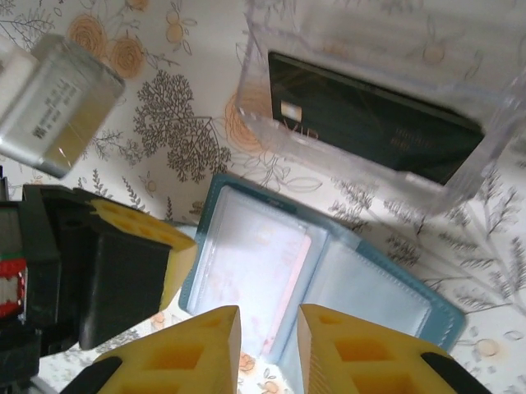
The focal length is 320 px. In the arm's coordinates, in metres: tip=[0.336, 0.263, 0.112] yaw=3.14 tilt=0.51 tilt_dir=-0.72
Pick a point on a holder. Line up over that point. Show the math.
Holder: pixel (304, 263)
Going straight down, the gripper lands at: (329, 246)
Offset right in the image: about -0.014 m
Offset up in the image: about -0.011 m
Image right, in the arm's axes = (cos(yaw), sin(yaw)) = (cos(3.14), sin(3.14)) = (-1.000, 0.002)
Image up, in the arm's axes = (-sin(yaw), cos(yaw)) = (-0.002, -1.000)
Move = offset right * image right + offset up * image up = -0.014 * (-1.000, 0.002) + (-0.011) * (-0.002, -1.000) = (0.014, 0.011) m
Goal = tip + move = (0.336, 0.263) + (0.014, 0.011) = (0.350, 0.274) m
Distance to move = sqrt(0.014^2 + 0.011^2) = 0.018 m
Lined up before moving (within 0.02 m)? 0.018 < 0.02, so yes
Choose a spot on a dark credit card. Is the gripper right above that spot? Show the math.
Dark credit card: pixel (370, 115)
Going straight down, the gripper lands at: (329, 246)
Offset right in the image: about 0.023 m
Offset up in the image: about 0.063 m
Image right, in the arm's axes = (cos(yaw), sin(yaw)) = (cos(3.14), sin(3.14)) = (-1.000, 0.002)
Image up, in the arm's axes = (-sin(yaw), cos(yaw)) = (-0.002, -1.000)
Move = offset right * image right + offset up * image up = 0.023 * (-1.000, 0.002) + 0.063 * (-0.002, -1.000) = (-0.023, -0.063) m
Goal = tip + move = (0.336, 0.263) + (-0.023, -0.063) = (0.313, 0.200) m
Distance to move = sqrt((-0.023)^2 + (-0.063)^2) = 0.067 m
Lined up (within 0.02 m)? 0.067 >= 0.02, so no
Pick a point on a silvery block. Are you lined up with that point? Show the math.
Silvery block: pixel (57, 107)
Going straight down, the gripper lands at: (329, 246)
Offset right in the image: about -0.064 m
Offset up in the image: about 0.064 m
Image right, in the arm's axes = (cos(yaw), sin(yaw)) = (cos(3.14), sin(3.14)) = (-1.000, 0.002)
Image up, in the arm's axes = (-sin(yaw), cos(yaw)) = (-0.002, -1.000)
Move = offset right * image right + offset up * image up = -0.064 * (-1.000, 0.002) + 0.064 * (-0.002, -1.000) = (0.064, -0.064) m
Goal = tip + move = (0.336, 0.263) + (0.064, -0.064) = (0.400, 0.199) m
Distance to move = sqrt(0.064^2 + (-0.064)^2) = 0.091 m
Lined up (within 0.02 m)? 0.091 >= 0.02, so no
